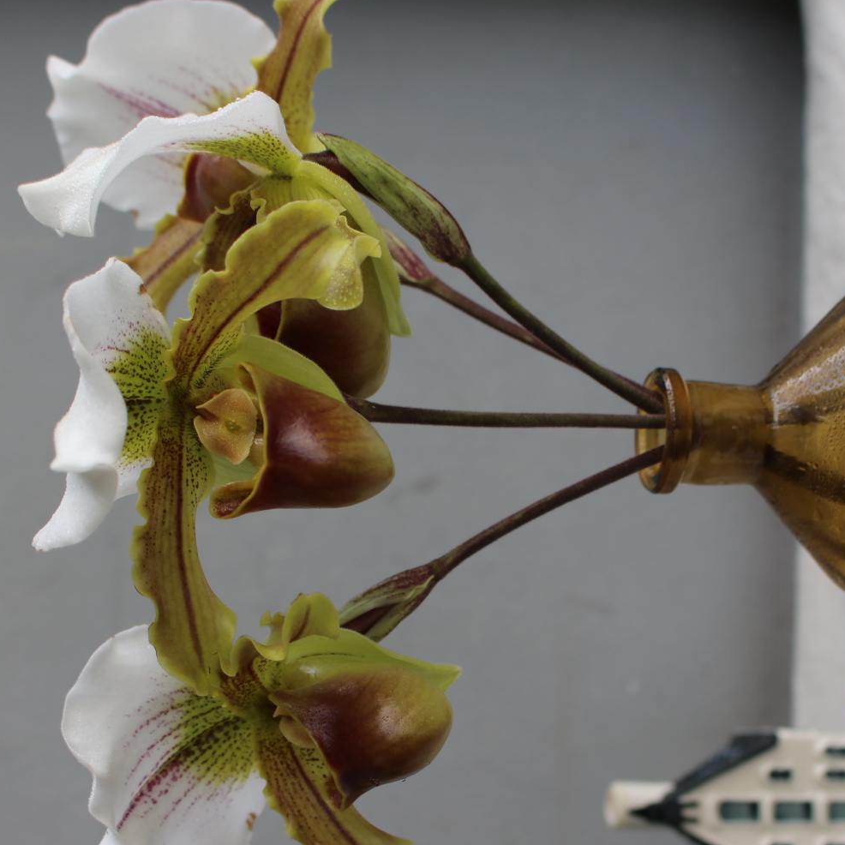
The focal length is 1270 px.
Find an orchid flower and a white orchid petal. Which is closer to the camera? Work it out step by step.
Orchid flower: at (255, 745), depth ≈ 29.0 cm
White orchid petal: at (97, 399), depth ≈ 23.9 cm
Compare the depths: 23.9 < 29.0
Answer: white orchid petal
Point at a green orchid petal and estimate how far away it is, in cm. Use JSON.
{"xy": [177, 560], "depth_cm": 26.8}
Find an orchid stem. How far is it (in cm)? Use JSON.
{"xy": [424, 578], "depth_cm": 29.9}
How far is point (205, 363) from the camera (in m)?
0.273
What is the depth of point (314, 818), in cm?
28.7
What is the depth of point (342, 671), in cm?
27.6
